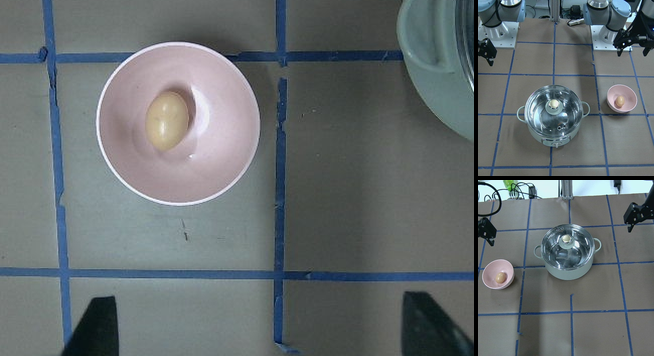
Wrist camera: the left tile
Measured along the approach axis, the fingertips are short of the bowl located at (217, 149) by 31.3 centimeters.
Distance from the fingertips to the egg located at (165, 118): 30.2 centimeters.
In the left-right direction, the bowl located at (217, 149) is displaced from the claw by 1.7 centimeters to the left.
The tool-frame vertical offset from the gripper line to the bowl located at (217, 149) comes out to 1.3 centimeters up.
